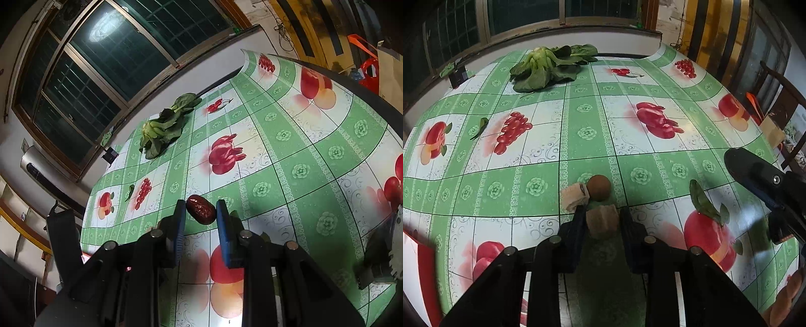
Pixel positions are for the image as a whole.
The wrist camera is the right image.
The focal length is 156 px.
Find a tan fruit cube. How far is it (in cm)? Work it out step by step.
Position in the image: (601, 226)
Opposite edges: (587, 226), (618, 216)
Size in pixels = √((618 - 587)² + (226 - 216)²) = 33 px
Actual size ≈ 2.3 cm
Depth = focal length · actual size / size in pixels = 156 · 2.3 / 33 = 10.9 cm
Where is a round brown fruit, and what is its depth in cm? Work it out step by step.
Position in the image: (599, 188)
Opposite edges: (587, 188), (611, 188)
Size in pixels = 611 - 587 = 24 px
Actual size ≈ 1.9 cm
Depth = focal length · actual size / size in pixels = 156 · 1.9 / 24 = 12.3 cm
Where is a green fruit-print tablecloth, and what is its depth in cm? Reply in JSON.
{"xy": [587, 133], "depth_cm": 18.0}
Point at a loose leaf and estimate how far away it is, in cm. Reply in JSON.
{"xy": [479, 127], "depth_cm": 19.0}
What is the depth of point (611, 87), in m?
0.257
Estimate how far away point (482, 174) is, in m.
0.141
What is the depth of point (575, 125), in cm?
18.9
